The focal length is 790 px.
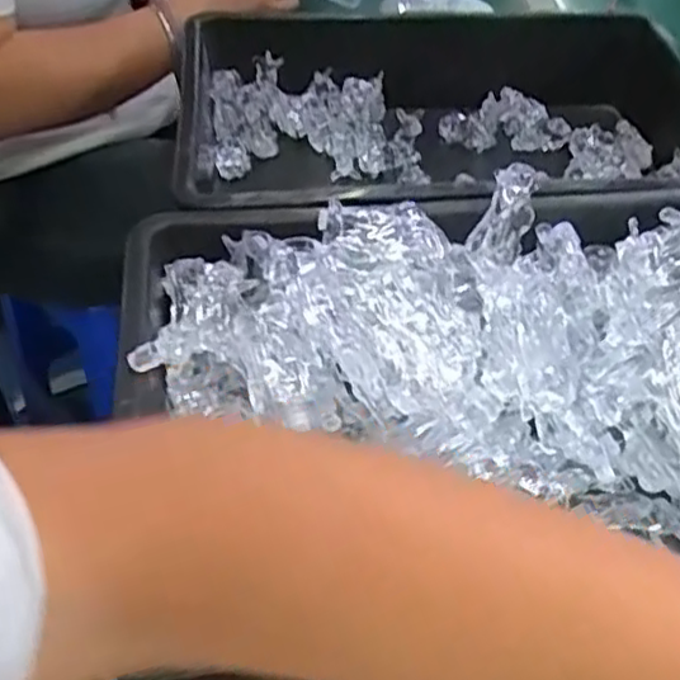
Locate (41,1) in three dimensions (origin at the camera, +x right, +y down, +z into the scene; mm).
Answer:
(-247, -280, 676)

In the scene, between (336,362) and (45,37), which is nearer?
(336,362)

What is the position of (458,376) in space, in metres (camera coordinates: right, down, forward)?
(0.060, 0.018, 0.392)

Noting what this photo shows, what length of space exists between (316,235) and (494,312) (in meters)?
0.106

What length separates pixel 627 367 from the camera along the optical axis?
1.370ft

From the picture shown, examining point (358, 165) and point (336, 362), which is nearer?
point (336, 362)

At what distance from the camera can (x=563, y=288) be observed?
1.407 ft

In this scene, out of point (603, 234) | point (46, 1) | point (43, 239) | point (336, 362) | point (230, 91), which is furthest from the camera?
point (43, 239)

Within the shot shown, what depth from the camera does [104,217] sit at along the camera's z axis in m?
0.919

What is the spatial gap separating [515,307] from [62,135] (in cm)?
52.6

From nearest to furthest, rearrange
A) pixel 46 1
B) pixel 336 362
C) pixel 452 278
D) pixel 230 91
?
pixel 336 362
pixel 452 278
pixel 230 91
pixel 46 1

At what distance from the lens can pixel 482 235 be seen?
44.9 cm

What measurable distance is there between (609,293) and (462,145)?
255 millimetres

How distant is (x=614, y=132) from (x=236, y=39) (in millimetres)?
316

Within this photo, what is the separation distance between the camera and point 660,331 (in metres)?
0.423

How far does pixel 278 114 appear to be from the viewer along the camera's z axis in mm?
636

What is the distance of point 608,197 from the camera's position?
0.487m

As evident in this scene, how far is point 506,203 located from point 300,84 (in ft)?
0.942

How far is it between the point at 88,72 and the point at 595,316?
20.20 inches

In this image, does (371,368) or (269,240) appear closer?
(371,368)

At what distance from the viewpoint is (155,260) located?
45.0cm

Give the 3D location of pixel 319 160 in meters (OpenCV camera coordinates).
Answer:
(-0.016, -0.142, 0.630)

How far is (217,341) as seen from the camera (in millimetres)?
386
